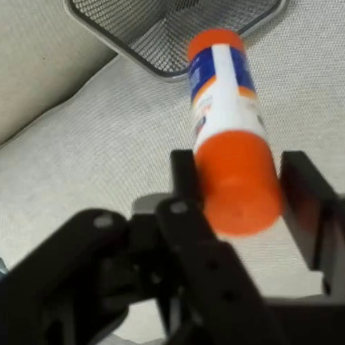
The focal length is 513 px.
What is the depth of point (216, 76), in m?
0.20
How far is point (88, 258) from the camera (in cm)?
10.5
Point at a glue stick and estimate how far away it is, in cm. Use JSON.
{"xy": [227, 106], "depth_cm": 18.7}
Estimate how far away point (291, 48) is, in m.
0.29
